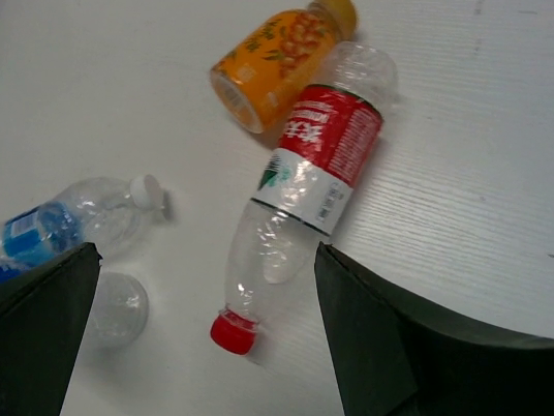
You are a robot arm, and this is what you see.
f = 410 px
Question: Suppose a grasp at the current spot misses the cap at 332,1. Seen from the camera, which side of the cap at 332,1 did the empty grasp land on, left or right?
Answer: left

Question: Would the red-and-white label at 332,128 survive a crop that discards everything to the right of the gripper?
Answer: no

